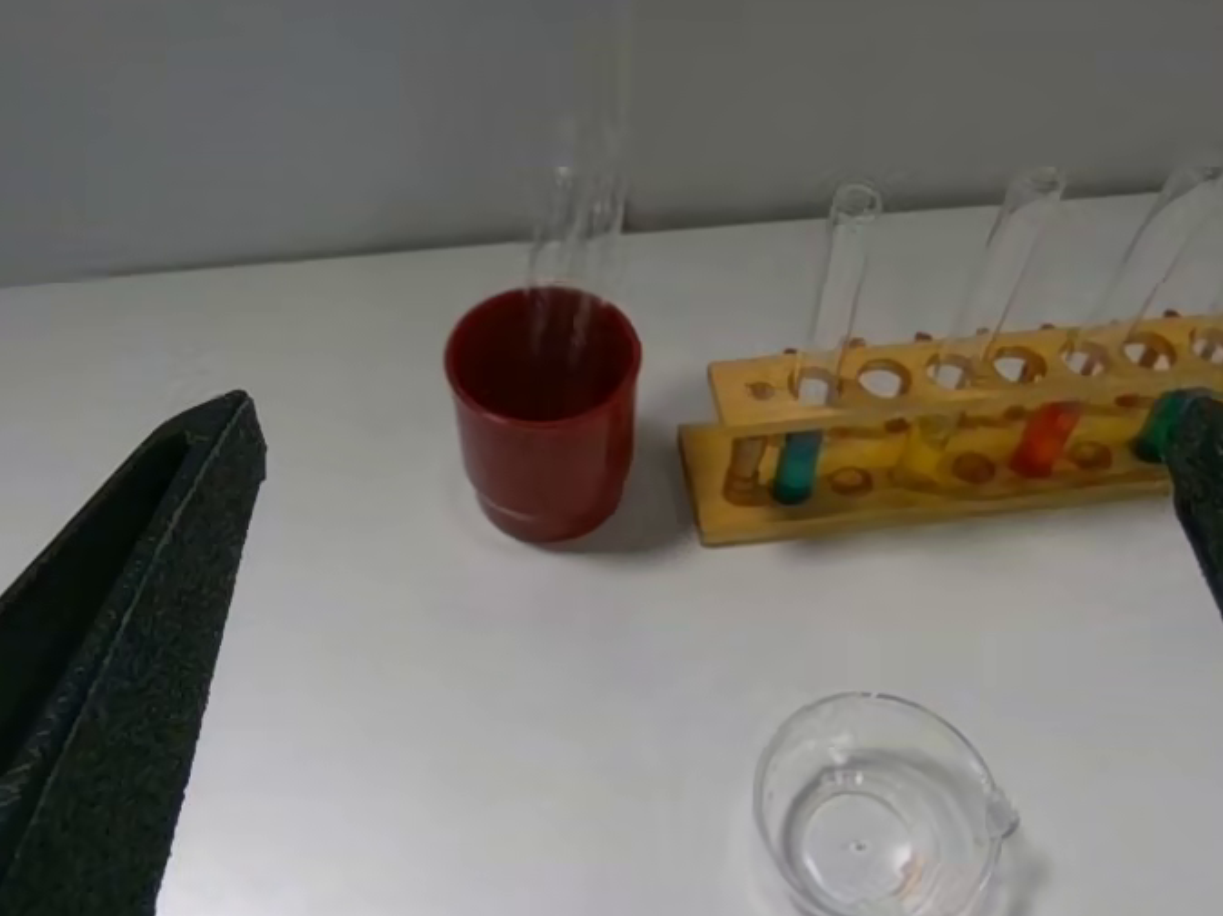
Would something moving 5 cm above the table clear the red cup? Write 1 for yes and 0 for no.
0

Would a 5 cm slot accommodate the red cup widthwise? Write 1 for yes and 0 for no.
0

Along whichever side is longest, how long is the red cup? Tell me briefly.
Roughly 11.1 cm.

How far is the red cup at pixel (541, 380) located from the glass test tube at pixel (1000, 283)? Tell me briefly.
Best guess: 26.1 cm.

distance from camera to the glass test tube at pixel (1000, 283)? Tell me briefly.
Maybe 62.2 cm.

